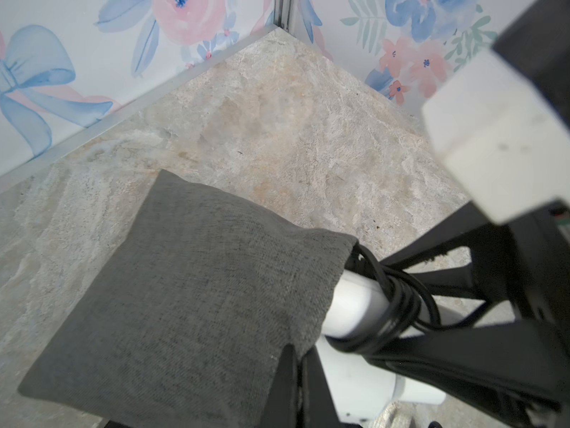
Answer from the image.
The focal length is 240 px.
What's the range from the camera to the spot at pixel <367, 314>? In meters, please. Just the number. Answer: 0.102
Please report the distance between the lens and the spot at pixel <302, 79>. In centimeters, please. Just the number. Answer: 47.2
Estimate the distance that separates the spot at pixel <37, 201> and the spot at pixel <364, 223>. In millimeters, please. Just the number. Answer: 418
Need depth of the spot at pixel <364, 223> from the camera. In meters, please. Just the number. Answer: 0.349
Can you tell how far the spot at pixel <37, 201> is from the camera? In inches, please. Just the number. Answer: 12.0
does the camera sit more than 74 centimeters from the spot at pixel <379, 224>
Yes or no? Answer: no
